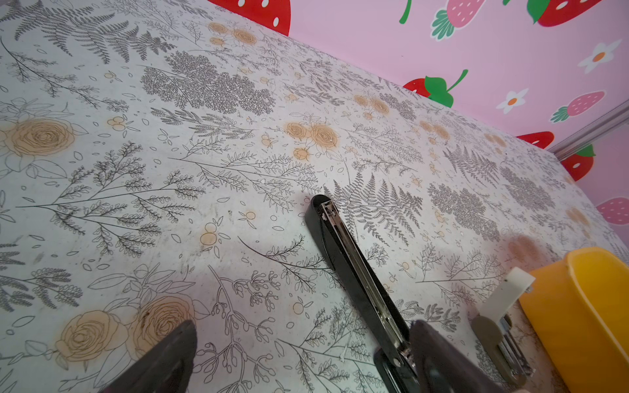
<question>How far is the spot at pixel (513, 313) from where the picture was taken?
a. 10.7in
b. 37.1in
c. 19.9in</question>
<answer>a</answer>
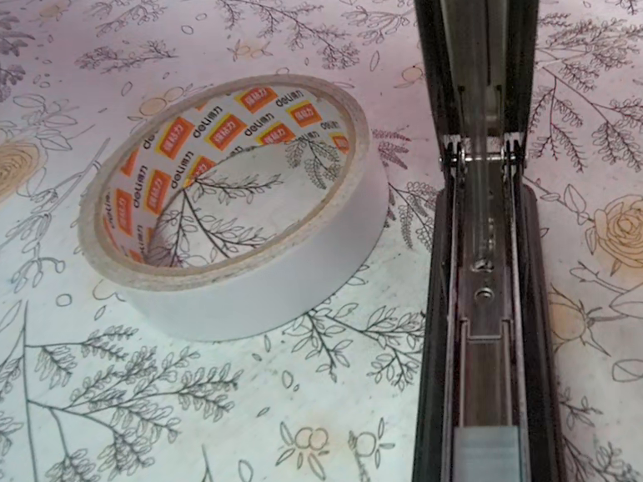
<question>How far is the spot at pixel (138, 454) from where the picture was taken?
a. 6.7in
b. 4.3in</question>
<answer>a</answer>
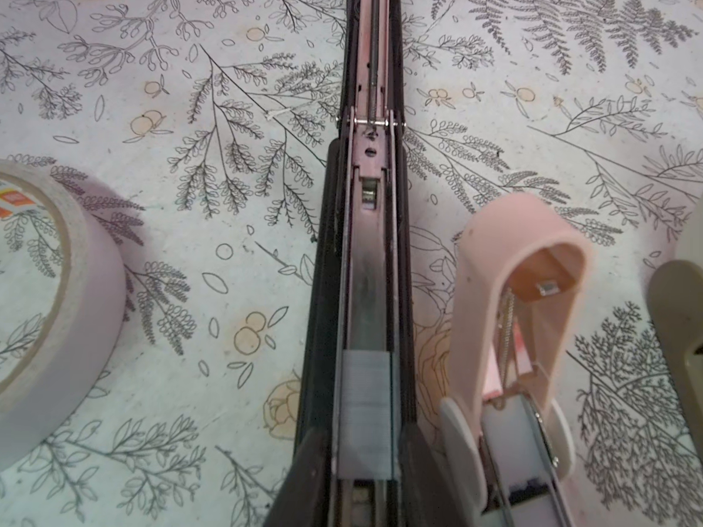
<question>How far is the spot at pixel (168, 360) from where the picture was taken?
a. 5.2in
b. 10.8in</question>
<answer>a</answer>
